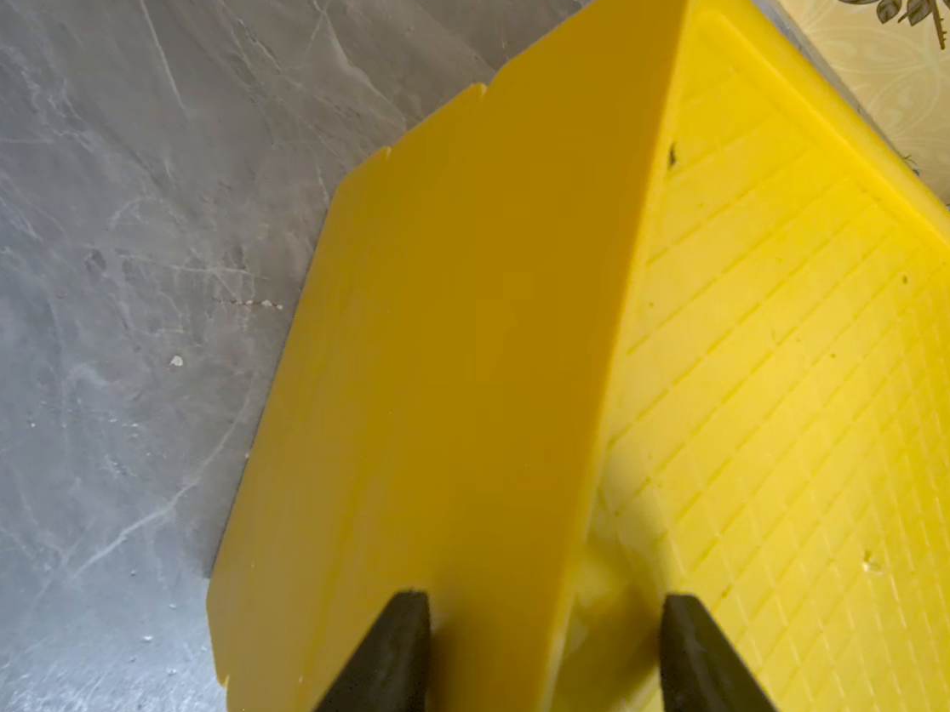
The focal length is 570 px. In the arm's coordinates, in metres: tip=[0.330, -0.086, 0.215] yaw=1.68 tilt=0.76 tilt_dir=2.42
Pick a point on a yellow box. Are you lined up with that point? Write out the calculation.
Yellow box: pixel (663, 356)
Spot straight below the gripper: (534, 628)
Error right in the picture ≈ 0.021 m
Error up in the picture ≈ 0.042 m
Picture right, in the arm's axes = (cos(yaw), sin(yaw)) = (cos(1.68), sin(1.68)) = (-0.109, 0.994)
Picture up, in the arm's axes = (-sin(yaw), cos(yaw)) = (-0.994, -0.109)
Move = error right · picture right + error up · picture up = 0.021 · (-0.109, 0.994) + 0.042 · (-0.994, -0.109) = (-0.044, 0.016) m
Goal = tip + move = (0.330, -0.086) + (-0.044, 0.016) = (0.286, -0.070) m
Distance to move = √((-0.044)² + 0.016²) = 0.047 m
Lined up (within 0.02 m)? 0.047 ≥ 0.02, so no
